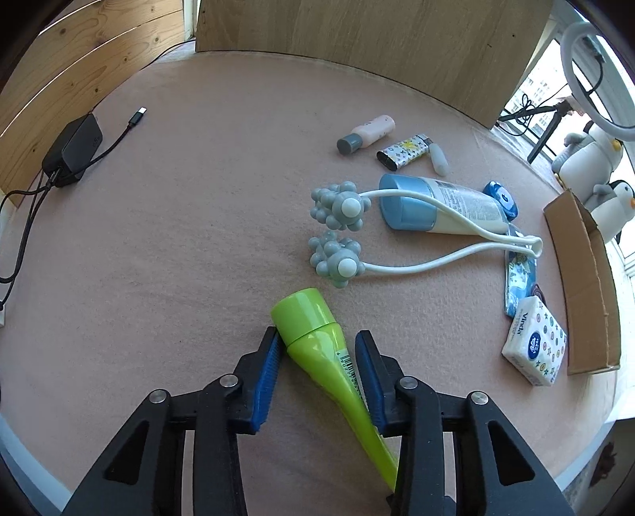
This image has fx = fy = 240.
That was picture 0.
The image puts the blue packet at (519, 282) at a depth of seventeen centimetres.
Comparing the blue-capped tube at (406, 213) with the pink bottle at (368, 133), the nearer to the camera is the blue-capped tube.
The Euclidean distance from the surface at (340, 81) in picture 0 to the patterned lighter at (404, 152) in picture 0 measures sixteen centimetres.
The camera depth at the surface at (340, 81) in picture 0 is twenty-five centimetres.
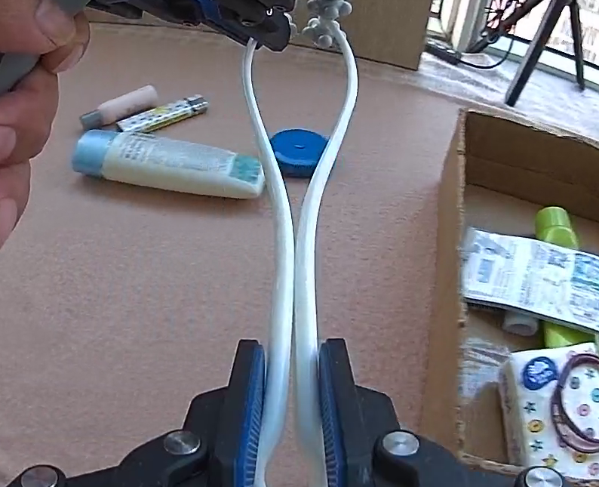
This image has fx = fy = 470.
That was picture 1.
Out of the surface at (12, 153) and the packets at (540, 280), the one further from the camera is the packets at (540, 280).
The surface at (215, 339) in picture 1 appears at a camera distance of twenty-five centimetres.
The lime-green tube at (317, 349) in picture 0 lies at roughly ten centimetres from the camera.
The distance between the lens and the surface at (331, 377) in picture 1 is ten centimetres.
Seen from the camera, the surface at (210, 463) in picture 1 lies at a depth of eight centimetres.
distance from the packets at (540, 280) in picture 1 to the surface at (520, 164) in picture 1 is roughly twelve centimetres
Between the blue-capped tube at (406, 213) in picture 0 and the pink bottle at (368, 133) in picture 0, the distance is nine centimetres.
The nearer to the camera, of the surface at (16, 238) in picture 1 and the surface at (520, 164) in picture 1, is the surface at (16, 238) in picture 1.
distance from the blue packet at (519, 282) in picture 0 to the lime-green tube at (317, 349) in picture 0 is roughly twenty centimetres
